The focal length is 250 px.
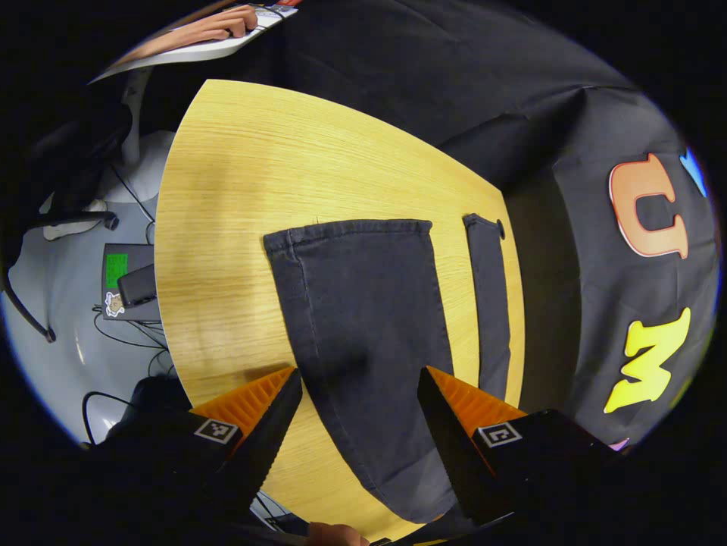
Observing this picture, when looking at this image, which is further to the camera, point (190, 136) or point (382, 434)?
point (382, 434)

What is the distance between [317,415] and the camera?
15.3 cm

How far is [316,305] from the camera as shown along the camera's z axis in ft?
0.543

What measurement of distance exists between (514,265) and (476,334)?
1.047ft

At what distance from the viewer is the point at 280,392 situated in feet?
0.350

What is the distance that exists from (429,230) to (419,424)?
0.815 feet

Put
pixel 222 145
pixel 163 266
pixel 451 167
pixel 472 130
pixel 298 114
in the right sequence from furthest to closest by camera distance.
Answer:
pixel 472 130 > pixel 451 167 > pixel 298 114 > pixel 222 145 > pixel 163 266

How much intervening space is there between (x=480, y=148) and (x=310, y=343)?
0.739 meters

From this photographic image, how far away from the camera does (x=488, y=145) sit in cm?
54.9

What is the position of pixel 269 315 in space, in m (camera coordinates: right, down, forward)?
(-0.062, 0.031, 0.148)

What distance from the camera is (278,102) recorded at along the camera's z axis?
0.163 m

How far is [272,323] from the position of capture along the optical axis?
14.8 centimetres

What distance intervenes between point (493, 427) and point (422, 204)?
269 mm

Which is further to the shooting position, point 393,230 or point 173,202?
point 393,230

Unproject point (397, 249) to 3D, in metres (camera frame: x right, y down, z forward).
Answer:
(0.033, -0.026, 0.228)

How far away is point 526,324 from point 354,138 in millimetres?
656

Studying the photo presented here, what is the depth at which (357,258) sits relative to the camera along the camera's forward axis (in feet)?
0.637

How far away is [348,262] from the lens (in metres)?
0.188

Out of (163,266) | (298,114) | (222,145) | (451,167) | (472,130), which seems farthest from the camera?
(472,130)

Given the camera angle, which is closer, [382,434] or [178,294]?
[178,294]

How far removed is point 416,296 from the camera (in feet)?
0.775

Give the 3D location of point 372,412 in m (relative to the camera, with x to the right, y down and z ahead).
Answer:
(0.008, 0.136, 0.178)

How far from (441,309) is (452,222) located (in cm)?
14.6
